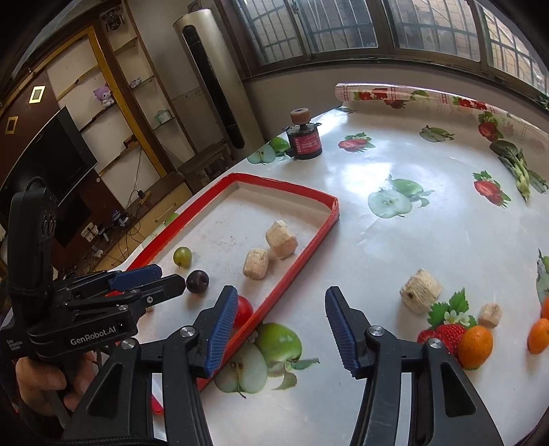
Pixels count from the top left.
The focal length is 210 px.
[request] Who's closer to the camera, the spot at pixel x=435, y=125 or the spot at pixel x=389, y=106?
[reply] the spot at pixel x=435, y=125
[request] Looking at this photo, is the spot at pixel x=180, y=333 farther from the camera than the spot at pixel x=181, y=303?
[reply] no
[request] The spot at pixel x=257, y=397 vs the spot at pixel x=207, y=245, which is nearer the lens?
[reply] the spot at pixel x=257, y=397
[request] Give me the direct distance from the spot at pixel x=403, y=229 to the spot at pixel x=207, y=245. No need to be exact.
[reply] 250 millimetres
